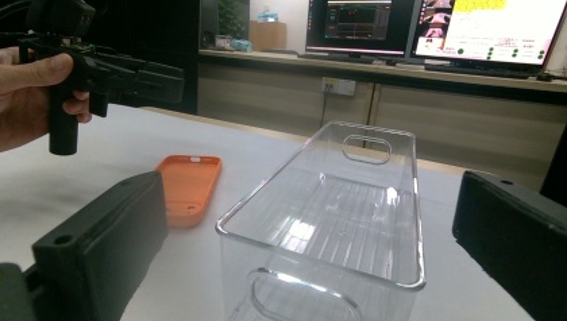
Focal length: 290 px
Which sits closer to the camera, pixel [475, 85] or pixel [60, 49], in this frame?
pixel [60, 49]
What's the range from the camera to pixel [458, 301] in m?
0.207
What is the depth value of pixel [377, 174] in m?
0.367
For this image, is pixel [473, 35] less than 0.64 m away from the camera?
No
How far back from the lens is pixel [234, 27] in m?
4.201
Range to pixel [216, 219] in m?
0.282
